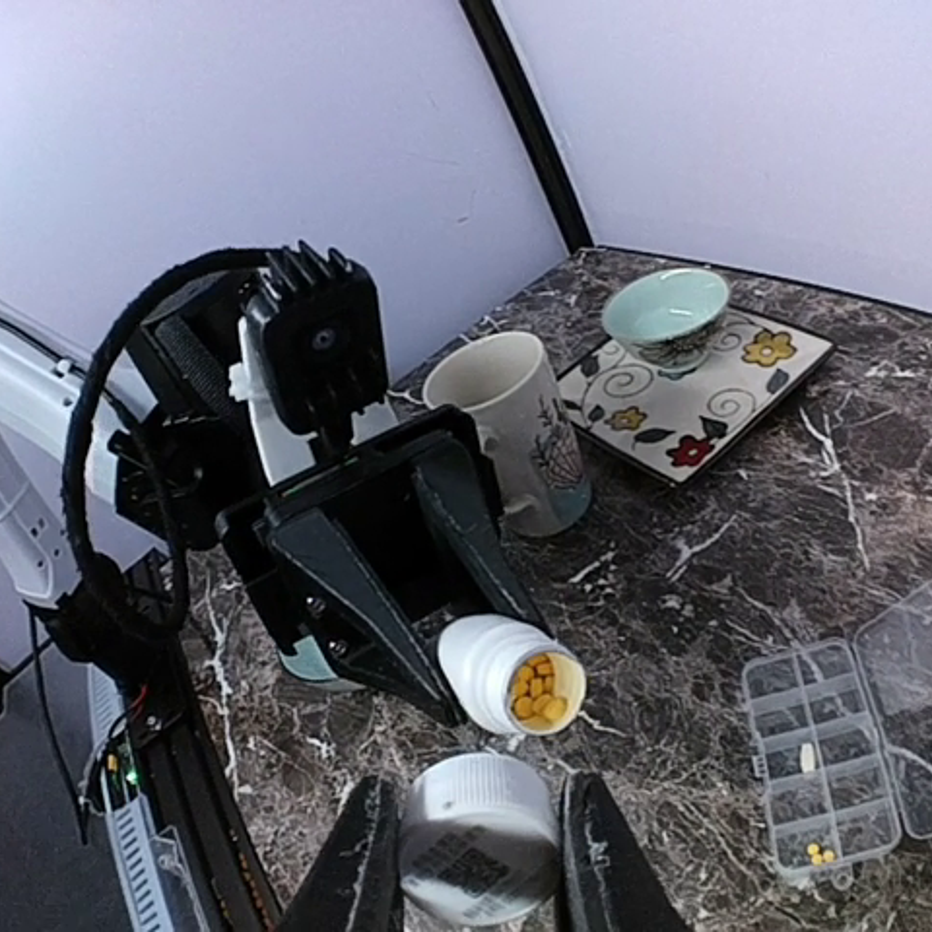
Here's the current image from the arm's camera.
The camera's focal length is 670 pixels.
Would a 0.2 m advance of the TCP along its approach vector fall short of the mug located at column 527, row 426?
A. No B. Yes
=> B.
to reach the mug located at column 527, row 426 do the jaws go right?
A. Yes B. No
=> A.
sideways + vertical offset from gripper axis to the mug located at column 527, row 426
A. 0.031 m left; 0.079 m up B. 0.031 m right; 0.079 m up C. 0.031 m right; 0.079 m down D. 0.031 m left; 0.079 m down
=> C.
